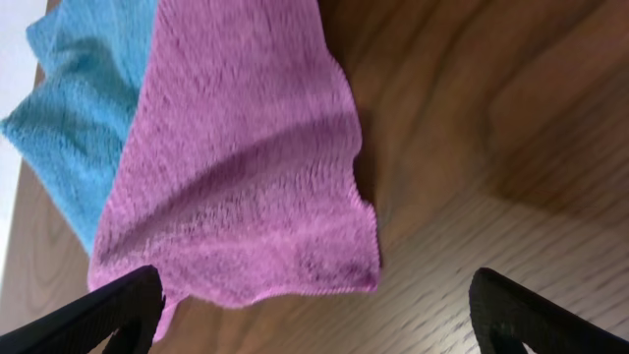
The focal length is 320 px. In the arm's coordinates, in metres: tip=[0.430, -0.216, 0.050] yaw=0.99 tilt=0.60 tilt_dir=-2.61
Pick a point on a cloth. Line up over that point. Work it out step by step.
Cloth: pixel (237, 210)
Spot straight below the gripper: (379, 234)
Error right in the image ≈ -0.072 m
Error up in the image ≈ 0.004 m
Image right, in the arm's axes = (cos(yaw), sin(yaw)) = (cos(0.99), sin(0.99)) = (0.549, 0.836)
Image up, in the arm's axes = (-sin(yaw), cos(yaw)) = (-0.836, 0.549)
Move = error right × image right + error up × image up = -0.072 × (0.549, 0.836) + 0.004 × (-0.836, 0.549) = (-0.043, -0.058) m
New position = tip + move = (0.430, -0.216) + (-0.043, -0.058) = (0.387, -0.274) m
Length of the move = √((-0.043)² + (-0.058)²) = 0.072 m
Lined up already (within 0.02 m)? 0.072 ≥ 0.02, so no
